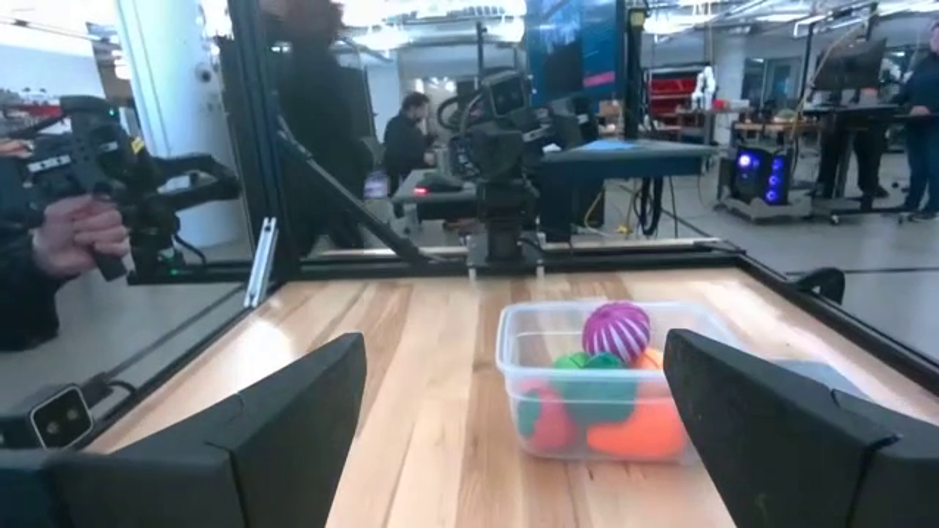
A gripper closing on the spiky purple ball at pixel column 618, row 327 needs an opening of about 5.0 cm.
